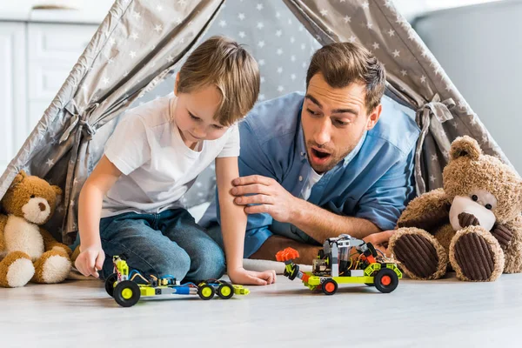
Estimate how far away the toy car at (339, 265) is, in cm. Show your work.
Edge pixels: (283, 272), (398, 268)
Real size ≈ 28.0 cm
Size in pixels = √((398 - 283)² + (272 - 268)²) = 115 px
Focal length ≈ 690 px
Depth = focal length × real size / size in pixels = 690 × 28.0 / 115 = 168.0 cm
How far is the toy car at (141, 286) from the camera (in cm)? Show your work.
Edge pixels: (113, 262), (249, 293)
Real size ≈ 31.6 cm
Size in pixels = √((249 - 113)² + (293 - 262)²) = 139 px
Depth = focal length × real size / size in pixels = 690 × 31.6 / 139 = 156.9 cm
